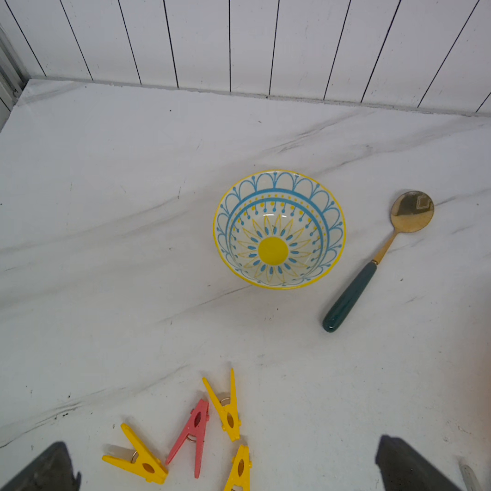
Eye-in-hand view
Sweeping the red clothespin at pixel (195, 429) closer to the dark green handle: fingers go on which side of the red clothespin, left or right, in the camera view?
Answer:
left
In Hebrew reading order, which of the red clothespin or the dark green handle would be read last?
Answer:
the red clothespin
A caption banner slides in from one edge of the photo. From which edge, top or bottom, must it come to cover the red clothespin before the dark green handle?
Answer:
bottom
